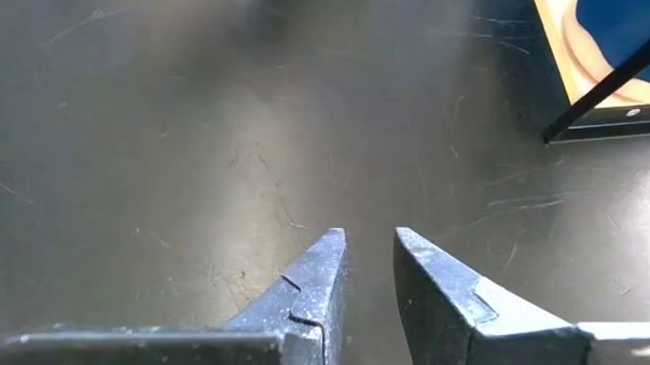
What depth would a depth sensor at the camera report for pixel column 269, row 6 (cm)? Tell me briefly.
Somewhere near 31.5 centimeters.
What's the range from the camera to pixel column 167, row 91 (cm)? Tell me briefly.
Approximately 28.6 centimeters.
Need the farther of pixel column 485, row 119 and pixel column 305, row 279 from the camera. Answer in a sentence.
Pixel column 485, row 119 lies farther out.
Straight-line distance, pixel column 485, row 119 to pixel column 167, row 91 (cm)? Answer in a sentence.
They're about 23.2 centimeters apart.
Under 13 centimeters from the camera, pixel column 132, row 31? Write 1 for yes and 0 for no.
0
